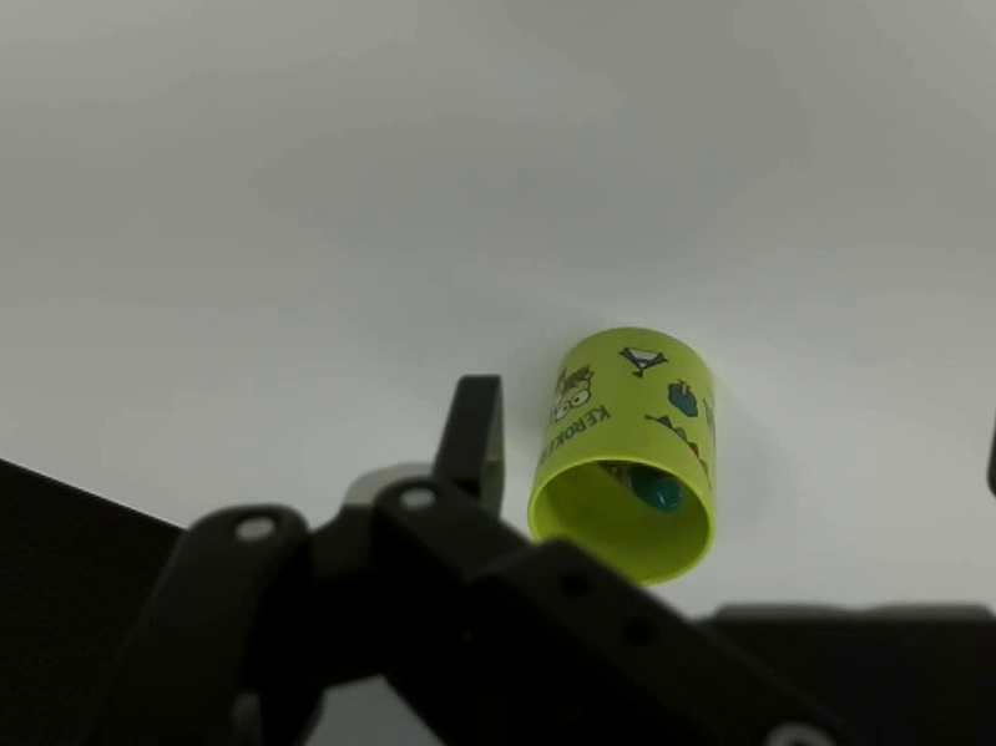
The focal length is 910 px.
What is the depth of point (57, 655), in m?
0.793
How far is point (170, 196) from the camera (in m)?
0.452
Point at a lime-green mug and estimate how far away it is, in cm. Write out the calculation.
Position in the image: (623, 476)
Edges: (545, 433), (714, 472)
Size in pixels = sqrt((714 - 545)^2 + (472 - 433)^2) = 173 px
Real size: about 7.9 cm
Depth = focal length * real size / size in pixels = 910 * 7.9 / 173 = 41.6 cm
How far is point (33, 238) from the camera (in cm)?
47.8
